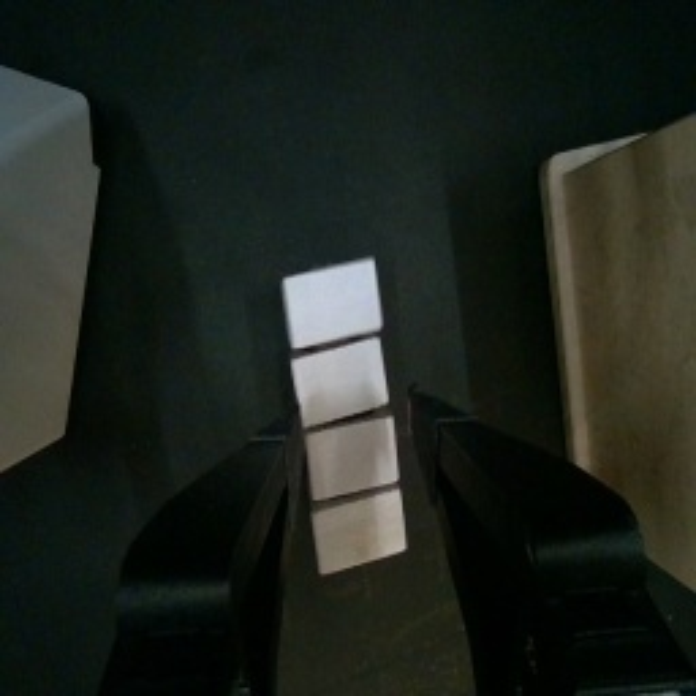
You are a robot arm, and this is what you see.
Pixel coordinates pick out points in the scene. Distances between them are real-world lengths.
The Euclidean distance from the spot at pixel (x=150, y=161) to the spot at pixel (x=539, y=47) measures 19.0 cm.
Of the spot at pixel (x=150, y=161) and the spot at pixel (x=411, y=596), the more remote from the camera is the spot at pixel (x=411, y=596).
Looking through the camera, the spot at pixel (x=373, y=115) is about 20.1 cm away.
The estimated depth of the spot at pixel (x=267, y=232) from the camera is 20.0 cm.
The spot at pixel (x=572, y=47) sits 20.8 cm from the camera.
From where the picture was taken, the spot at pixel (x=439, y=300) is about 21.1 cm away.
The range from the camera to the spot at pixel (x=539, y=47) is 20.7 cm.
